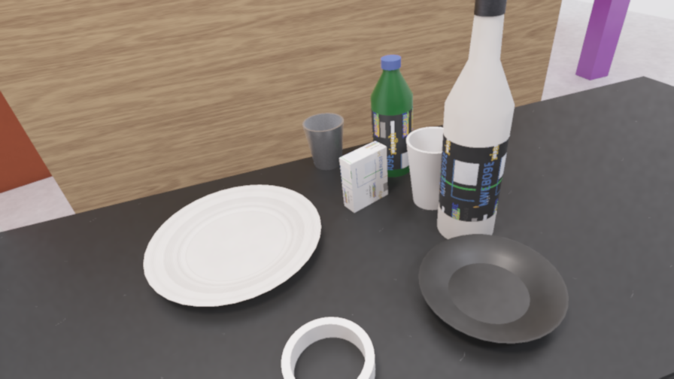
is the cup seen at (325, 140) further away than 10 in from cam Yes.
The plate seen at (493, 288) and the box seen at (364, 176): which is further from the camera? box
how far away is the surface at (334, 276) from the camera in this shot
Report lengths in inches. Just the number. 20
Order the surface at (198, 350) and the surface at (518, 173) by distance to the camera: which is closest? surface at (198, 350)
